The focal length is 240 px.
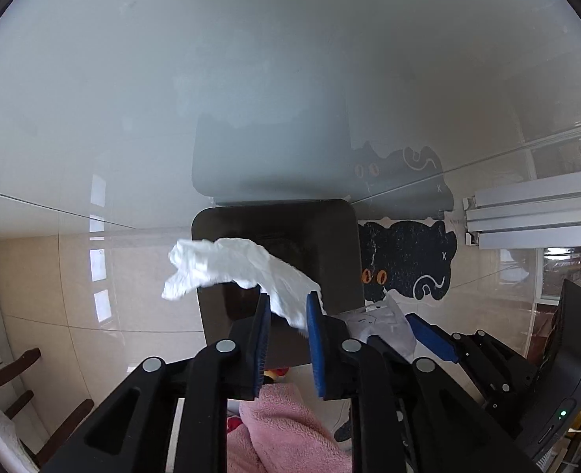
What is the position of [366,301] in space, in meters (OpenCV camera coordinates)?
(0.235, 0.198, 0.700)

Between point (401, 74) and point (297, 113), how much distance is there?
4.3 cm

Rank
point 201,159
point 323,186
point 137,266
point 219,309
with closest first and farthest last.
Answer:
1. point 201,159
2. point 323,186
3. point 219,309
4. point 137,266

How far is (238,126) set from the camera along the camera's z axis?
9.4cm

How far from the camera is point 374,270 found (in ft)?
2.33

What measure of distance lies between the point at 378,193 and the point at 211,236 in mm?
194

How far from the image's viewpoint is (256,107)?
0.08 metres

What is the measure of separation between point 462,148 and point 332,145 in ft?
0.26

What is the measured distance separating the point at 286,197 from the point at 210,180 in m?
0.11

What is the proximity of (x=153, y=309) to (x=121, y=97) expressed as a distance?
2.047 feet

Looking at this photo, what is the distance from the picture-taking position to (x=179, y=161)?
12.7 cm

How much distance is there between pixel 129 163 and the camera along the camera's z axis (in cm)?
11.5

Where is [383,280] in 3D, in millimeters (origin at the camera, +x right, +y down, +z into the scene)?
(295, 138, 719)

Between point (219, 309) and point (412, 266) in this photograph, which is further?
point (412, 266)

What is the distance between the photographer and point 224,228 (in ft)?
0.85

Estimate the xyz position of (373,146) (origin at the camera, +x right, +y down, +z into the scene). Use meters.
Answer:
(0.046, -0.050, 0.123)

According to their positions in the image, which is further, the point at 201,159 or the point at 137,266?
the point at 137,266

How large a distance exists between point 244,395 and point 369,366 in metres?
0.04

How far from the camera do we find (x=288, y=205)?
27.3cm

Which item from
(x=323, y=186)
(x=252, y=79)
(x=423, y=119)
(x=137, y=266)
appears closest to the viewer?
(x=252, y=79)

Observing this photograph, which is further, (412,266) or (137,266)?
(412,266)

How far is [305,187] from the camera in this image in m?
0.22

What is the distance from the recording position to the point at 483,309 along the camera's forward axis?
2.932ft
